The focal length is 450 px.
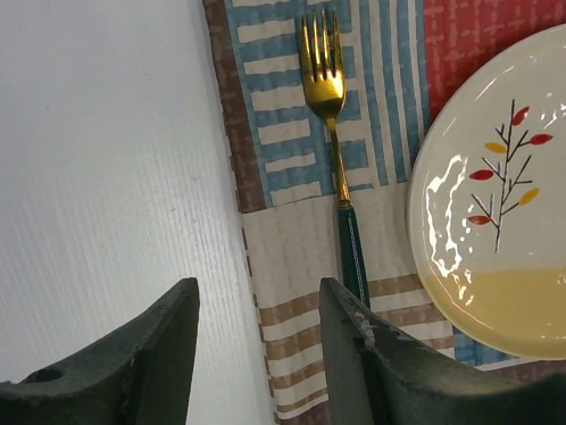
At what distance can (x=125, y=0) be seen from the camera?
247 millimetres

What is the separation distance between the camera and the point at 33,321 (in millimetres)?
281

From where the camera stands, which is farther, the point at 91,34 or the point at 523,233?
the point at 523,233

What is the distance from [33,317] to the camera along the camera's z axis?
0.280 m

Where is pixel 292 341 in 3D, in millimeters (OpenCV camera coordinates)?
(6, 83, 284)

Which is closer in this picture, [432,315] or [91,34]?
[91,34]

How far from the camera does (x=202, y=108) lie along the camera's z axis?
0.262m

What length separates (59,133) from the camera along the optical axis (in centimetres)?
25.8

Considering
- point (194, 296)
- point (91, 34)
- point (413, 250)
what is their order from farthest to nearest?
point (413, 250), point (91, 34), point (194, 296)

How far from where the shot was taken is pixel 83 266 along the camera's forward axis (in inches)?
10.86

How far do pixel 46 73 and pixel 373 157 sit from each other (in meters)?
0.199

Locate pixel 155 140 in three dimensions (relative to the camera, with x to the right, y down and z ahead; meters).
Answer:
(-0.077, -0.043, 0.263)

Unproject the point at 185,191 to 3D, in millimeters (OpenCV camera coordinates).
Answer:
(-60, -13, 271)

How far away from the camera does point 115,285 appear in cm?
28.0

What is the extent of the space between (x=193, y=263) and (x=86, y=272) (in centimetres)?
6.9

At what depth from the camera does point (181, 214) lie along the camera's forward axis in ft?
0.898

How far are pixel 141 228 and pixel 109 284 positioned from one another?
43 mm

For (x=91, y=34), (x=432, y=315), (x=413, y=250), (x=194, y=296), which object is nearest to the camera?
(x=194, y=296)

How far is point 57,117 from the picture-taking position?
25.7 centimetres

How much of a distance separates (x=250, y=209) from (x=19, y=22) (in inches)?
6.60

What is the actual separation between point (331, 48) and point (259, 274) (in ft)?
0.455

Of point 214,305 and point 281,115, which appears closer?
point 281,115

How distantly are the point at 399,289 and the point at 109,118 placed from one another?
21.1 centimetres
